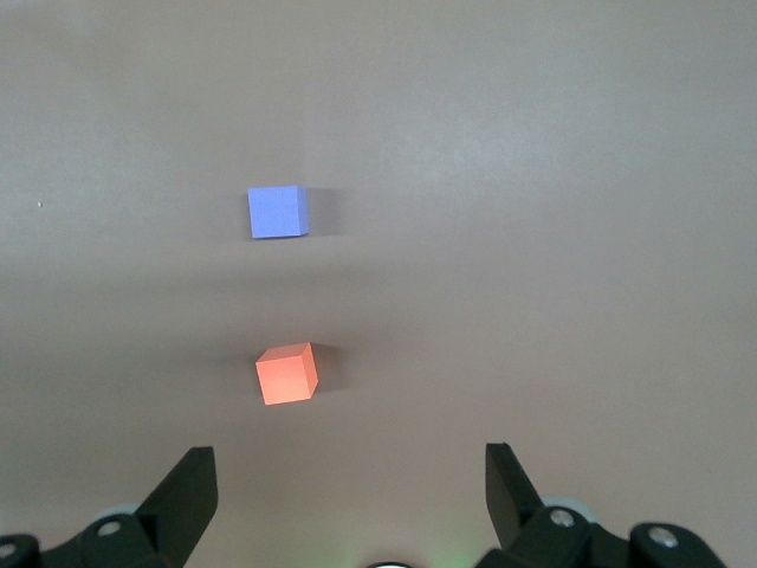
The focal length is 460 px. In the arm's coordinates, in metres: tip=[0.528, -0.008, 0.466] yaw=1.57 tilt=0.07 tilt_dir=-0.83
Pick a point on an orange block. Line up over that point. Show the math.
Orange block: pixel (288, 375)
Spot straight below the gripper: (388, 272)
Offset right in the image: about -0.131 m
Offset up in the image: about -0.125 m
Image right, in the arm's axes = (cos(yaw), sin(yaw)) = (cos(1.57), sin(1.57)) = (0.001, 1.000)
Image up, in the arm's axes = (-sin(yaw), cos(yaw)) = (-1.000, 0.001)
Move = offset right * image right + offset up * image up = -0.131 * (0.001, 1.000) + (-0.125) * (-1.000, 0.001) = (0.125, -0.131) m
Goal = tip + move = (0.528, -0.008) + (0.125, -0.131) = (0.653, -0.139) m
Distance to move = sqrt(0.125^2 + (-0.131)^2) = 0.181 m
Lined up before moving (within 0.02 m)? 0.181 >= 0.02, so no
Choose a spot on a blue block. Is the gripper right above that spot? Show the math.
Blue block: pixel (277, 207)
Spot straight below the gripper: (388, 272)
Offset right in the image: about -0.132 m
Offset up in the image: about 0.090 m
Image right, in the arm's axes = (cos(yaw), sin(yaw)) = (cos(1.57), sin(1.57)) = (0.001, 1.000)
Image up, in the arm's axes = (-sin(yaw), cos(yaw)) = (-1.000, 0.001)
Move = offset right * image right + offset up * image up = -0.132 * (0.001, 1.000) + 0.090 * (-1.000, 0.001) = (-0.090, -0.132) m
Goal = tip + move = (0.528, -0.008) + (-0.090, -0.132) = (0.438, -0.140) m
Distance to move = sqrt((-0.090)^2 + (-0.132)^2) = 0.160 m
Lined up (within 0.02 m)? 0.160 >= 0.02, so no
